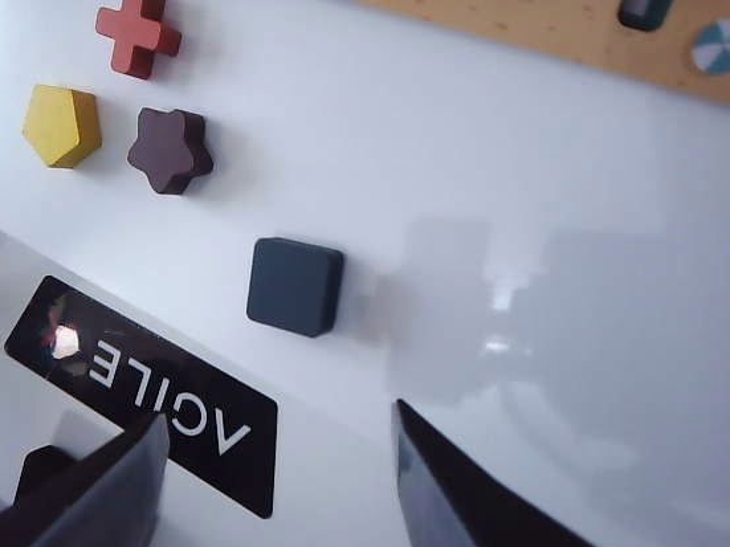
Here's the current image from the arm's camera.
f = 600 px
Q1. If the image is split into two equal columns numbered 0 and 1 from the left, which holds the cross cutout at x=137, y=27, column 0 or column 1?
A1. column 0

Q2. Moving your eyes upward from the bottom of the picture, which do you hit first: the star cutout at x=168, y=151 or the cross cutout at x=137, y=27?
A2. the star cutout

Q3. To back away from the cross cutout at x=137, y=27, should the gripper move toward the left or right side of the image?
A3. right

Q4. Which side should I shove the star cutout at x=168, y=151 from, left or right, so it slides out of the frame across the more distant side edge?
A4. left

